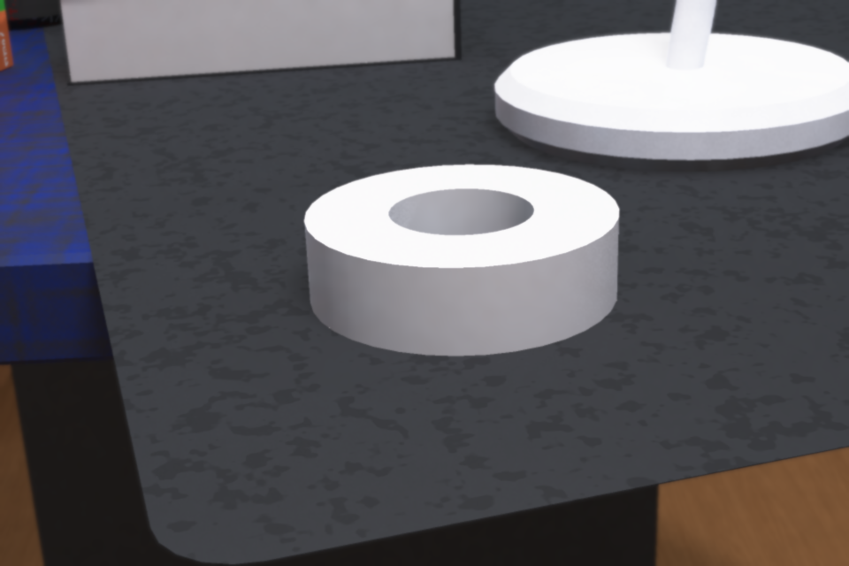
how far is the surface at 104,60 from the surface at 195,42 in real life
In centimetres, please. Approx. 3.4 centimetres
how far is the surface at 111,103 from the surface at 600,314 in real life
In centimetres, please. Approx. 25.3 centimetres
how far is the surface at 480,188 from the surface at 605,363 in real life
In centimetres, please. Approx. 6.2 centimetres
